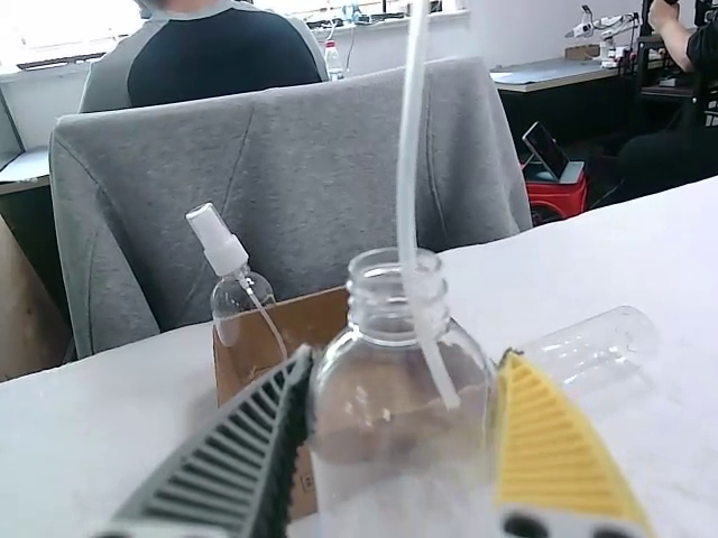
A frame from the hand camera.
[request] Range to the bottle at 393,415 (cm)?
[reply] Approximately 11.0 cm
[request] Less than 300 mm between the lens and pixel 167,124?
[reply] Nope
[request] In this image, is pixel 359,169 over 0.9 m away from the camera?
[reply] Nope
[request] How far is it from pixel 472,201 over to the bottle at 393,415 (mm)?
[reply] Approximately 518 mm
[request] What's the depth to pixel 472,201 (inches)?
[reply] Approximately 23.6 in
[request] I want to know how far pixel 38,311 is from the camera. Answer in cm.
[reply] Approximately 134.1 cm
